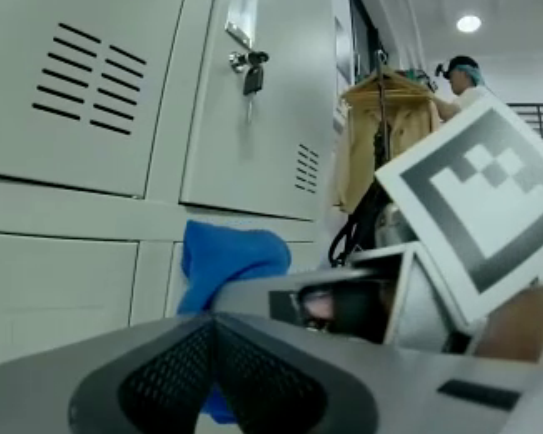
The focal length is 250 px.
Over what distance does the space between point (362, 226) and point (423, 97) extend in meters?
0.776

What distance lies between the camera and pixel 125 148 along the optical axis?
0.143 m

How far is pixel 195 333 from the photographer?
9.1 cm

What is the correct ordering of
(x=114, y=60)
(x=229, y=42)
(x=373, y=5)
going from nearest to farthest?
(x=114, y=60) → (x=229, y=42) → (x=373, y=5)

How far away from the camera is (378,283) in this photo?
0.106 m

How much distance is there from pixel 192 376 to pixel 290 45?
0.364 meters

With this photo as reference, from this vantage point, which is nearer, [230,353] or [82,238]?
[230,353]

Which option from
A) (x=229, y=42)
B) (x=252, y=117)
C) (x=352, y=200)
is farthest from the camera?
(x=352, y=200)

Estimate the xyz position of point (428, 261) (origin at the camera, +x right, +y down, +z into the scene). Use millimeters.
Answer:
(54, 16, 84)

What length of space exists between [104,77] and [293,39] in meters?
0.280

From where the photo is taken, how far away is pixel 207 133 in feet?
0.643

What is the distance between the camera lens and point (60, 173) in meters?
0.111

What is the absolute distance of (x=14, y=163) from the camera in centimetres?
8.7

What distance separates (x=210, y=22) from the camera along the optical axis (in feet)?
0.611

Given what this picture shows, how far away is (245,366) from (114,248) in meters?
0.117

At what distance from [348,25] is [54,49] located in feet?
8.622

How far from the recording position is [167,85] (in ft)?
0.531

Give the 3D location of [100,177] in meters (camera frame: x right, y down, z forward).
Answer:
(-0.106, -0.024, 0.132)

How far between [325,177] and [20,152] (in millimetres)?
399

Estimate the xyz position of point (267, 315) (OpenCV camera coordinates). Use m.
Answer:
(-0.001, 0.051, 0.129)

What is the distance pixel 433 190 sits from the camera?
3.48 inches

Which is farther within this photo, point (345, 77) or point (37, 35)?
point (345, 77)
